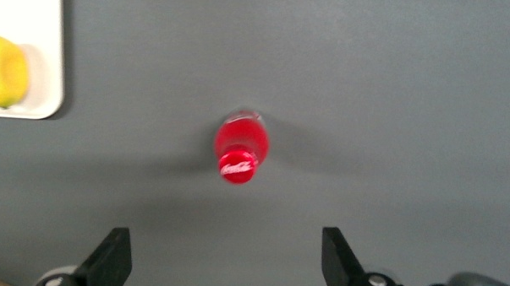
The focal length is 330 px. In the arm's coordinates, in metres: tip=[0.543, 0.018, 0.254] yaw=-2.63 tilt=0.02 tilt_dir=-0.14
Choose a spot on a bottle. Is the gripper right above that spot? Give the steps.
Bottle: at (242, 140)
Where the gripper would land: (234, 174)
Offset right in the picture ≈ 0.006 m
Offset up in the picture ≈ 0.022 m
Picture right, in the arm's axes = (cos(yaw), sin(yaw)) = (cos(-2.63), sin(-2.63)) = (-0.872, -0.490)
Picture up, in the arm's axes = (-sin(yaw), cos(yaw)) = (0.490, -0.872)
Move = offset right × picture right + offset up × picture up = 0.006 × (-0.872, -0.490) + 0.022 × (0.490, -0.872) = (0.006, -0.022) m
Goal = tip + move = (0.543, 0.018) + (0.006, -0.022) = (0.549, -0.004) m
Length of the move = √(0.006² + (-0.022)²) = 0.023 m
Lined up (within 0.02 m)? 0.023 ≥ 0.02, so no
